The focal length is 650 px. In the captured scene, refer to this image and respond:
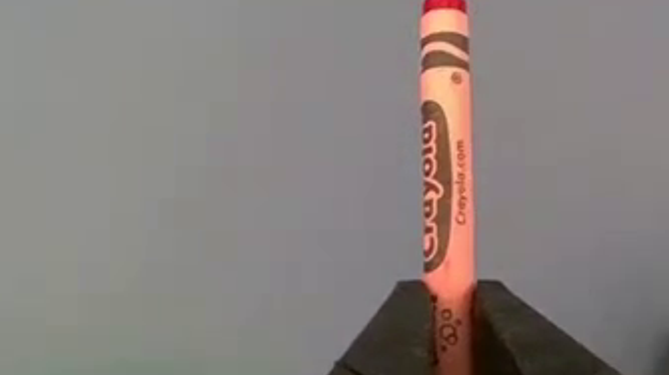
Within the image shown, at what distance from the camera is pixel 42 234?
264 millimetres

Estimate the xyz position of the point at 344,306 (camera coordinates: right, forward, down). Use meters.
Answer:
(0.004, 0.234, 0.043)

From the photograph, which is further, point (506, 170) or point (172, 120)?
point (172, 120)

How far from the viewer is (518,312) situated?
0.087 metres

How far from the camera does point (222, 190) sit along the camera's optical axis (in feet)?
0.797

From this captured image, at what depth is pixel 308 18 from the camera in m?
0.229

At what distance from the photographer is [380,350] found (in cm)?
7.7

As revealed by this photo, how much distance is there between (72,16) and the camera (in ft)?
0.827

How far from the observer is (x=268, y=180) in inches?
9.36

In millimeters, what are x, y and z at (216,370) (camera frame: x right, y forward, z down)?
(-44, 250, 69)

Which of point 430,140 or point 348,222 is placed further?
point 348,222

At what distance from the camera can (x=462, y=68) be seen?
4.40 inches

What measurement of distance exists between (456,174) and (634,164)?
4.92 inches

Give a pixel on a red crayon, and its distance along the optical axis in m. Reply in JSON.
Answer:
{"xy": [444, 146], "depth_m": 0.107}

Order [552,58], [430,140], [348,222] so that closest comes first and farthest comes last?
[430,140]
[552,58]
[348,222]

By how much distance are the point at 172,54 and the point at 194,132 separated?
2.9 cm

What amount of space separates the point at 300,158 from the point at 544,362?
6.65 inches
